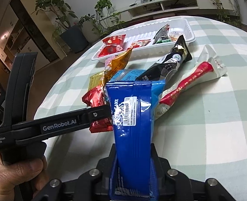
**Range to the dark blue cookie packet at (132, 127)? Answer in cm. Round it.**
Approximately 10 cm.

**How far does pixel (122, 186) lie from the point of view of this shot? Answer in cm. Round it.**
Approximately 9 cm.

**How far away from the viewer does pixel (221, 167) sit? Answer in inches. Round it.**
Approximately 4 in.

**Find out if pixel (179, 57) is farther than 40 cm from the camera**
No.

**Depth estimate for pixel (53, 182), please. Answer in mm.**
Approximately 60 mm.

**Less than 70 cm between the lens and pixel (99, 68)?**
Yes.

